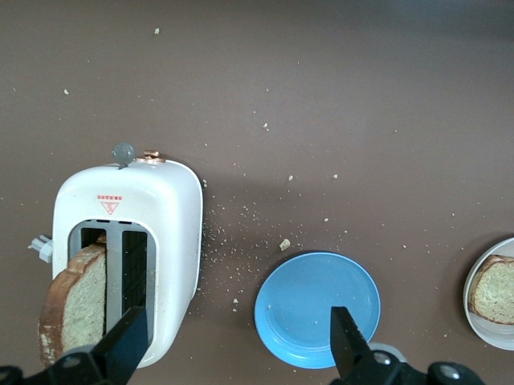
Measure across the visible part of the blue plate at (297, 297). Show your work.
Real span ~ 19.8 cm
Opposite edges: (265, 345), (367, 272)
Span in pixels = sqrt((367 - 265)**2 + (345 - 272)**2) = 125 px
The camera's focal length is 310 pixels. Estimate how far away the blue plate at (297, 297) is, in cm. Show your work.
Depth = focal length * real span / span in pixels = 310 * 19.8 / 125 = 49.1 cm
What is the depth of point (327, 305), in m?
0.504
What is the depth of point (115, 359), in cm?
11.7
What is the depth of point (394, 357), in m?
0.105
